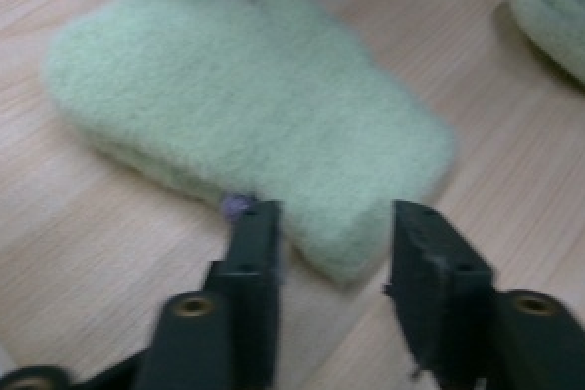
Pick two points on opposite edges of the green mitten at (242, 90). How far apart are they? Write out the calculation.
Real size: about 9.8 cm
Endpoints: (97, 9), (428, 193)
Apparent size = sqrt((428 - 97)^2 + (193 - 9)^2) = 379 px
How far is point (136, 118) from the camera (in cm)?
9.8
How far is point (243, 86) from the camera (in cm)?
12.3
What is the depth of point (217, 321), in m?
0.06
